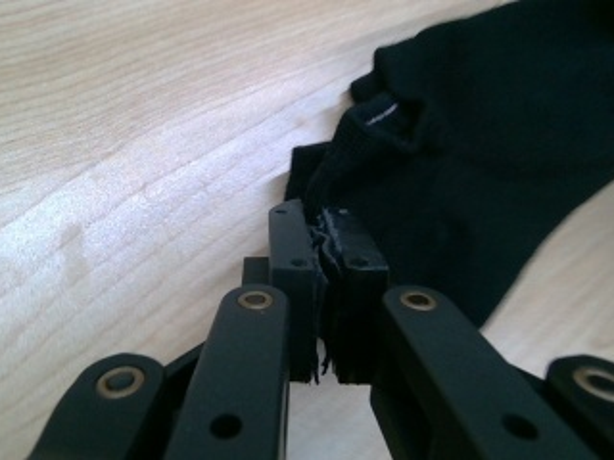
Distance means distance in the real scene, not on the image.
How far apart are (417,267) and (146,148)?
0.282ft

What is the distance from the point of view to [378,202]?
0.13 m

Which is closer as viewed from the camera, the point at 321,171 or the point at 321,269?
the point at 321,269

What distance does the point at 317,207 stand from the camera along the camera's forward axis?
0.368ft

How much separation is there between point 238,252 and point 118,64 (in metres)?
0.07

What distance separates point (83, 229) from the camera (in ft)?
0.35

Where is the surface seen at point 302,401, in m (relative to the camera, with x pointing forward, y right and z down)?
(0.119, -0.002, 0.049)

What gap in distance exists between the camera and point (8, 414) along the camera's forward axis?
0.10 m

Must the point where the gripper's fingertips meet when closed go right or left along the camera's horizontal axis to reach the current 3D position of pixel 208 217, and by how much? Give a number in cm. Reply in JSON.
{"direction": "left", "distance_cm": 2.9}

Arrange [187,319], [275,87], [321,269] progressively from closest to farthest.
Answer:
[321,269] → [187,319] → [275,87]

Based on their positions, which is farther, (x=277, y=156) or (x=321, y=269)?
(x=277, y=156)

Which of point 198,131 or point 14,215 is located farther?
point 198,131

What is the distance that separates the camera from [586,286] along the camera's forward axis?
162mm

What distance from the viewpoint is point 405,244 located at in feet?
0.41

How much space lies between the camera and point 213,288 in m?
0.12

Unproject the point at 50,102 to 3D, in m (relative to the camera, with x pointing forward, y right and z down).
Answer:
(0.112, -0.073, -0.036)

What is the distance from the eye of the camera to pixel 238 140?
12.8 cm

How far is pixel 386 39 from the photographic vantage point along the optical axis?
153 mm

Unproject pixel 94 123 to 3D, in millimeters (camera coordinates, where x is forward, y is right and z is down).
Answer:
(115, -61, -31)

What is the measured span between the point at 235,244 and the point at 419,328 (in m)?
0.07

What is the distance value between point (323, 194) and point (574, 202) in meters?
0.10

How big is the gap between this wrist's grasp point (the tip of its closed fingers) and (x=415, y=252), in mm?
35

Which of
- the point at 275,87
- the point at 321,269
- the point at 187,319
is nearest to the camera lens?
the point at 321,269

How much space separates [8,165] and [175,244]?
0.162 feet

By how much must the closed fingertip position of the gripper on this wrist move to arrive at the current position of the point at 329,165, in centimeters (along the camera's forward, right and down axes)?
(0.2, 0.6, -1.9)

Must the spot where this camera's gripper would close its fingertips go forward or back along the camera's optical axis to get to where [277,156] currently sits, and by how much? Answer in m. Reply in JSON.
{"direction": "forward", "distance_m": 0.019}

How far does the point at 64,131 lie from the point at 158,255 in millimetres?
44
